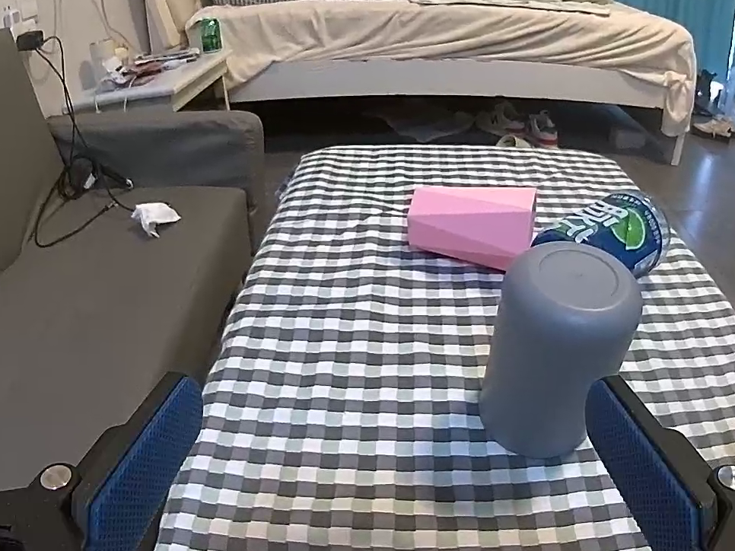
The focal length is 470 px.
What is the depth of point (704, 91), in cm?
290.1
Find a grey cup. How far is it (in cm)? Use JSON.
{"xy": [555, 348], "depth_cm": 19.0}
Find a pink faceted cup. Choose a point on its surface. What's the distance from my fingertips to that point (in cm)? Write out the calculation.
Where the fingertips would meet: pixel (392, 366), depth ≈ 13.1 cm
Pink faceted cup: pixel (472, 227), depth ≈ 34.9 cm
Forward = object depth - fingertip depth = 34.9 - 13.1 = 21.8 cm
Right of the fingertips ≈ 6.0 cm
Down from the fingertips ≈ -4.8 cm
Total distance = sqrt(forward^2 + right^2 + down^2) = sqrt(21.8^2 + 6.0^2 + (-4.8)^2) = 23.1 cm
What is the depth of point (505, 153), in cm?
56.6
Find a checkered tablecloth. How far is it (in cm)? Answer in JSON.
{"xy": [380, 409], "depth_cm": 26.1}
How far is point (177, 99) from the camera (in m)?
1.136
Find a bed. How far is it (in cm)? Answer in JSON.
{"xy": [434, 44], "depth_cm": 154.3}
